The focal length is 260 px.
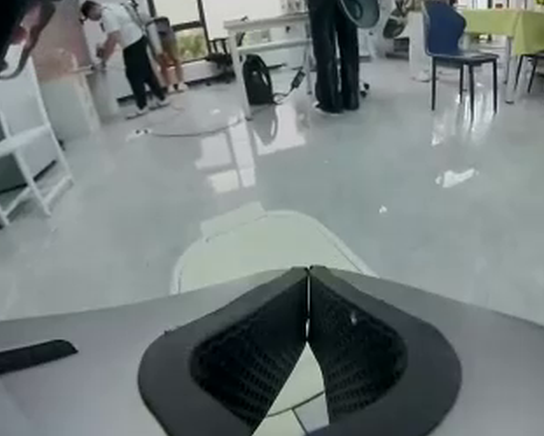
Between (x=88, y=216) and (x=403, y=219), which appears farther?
(x=88, y=216)

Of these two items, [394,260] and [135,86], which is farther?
[135,86]

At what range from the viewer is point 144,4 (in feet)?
10.938

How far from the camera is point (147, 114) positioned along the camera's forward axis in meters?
2.895

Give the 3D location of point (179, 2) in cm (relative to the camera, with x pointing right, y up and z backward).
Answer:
(-176.6, 358.3, -353.5)

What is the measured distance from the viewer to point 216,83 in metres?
3.946

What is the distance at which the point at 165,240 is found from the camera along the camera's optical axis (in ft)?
3.448

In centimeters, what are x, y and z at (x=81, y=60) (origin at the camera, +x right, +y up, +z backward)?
(-315.5, 226.1, -330.9)

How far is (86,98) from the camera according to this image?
2686 millimetres

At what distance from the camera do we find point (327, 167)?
1264 mm

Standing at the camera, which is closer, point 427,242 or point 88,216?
point 427,242

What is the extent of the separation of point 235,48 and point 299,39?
54.3 centimetres

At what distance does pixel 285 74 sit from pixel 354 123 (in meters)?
2.478

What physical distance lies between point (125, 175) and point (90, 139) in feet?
4.864

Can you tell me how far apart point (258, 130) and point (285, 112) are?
1.308ft

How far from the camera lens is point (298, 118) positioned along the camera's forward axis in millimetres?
1912

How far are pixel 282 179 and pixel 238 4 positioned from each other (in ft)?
14.210

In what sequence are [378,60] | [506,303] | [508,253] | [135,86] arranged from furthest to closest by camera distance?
[378,60], [135,86], [508,253], [506,303]

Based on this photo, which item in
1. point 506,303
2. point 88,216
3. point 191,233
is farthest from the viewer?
point 88,216

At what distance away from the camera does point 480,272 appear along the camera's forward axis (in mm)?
644

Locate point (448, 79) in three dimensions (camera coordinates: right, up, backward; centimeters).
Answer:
(191.6, 140.7, -220.4)

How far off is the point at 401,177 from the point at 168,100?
328.2 centimetres

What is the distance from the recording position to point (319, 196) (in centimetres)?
109.1
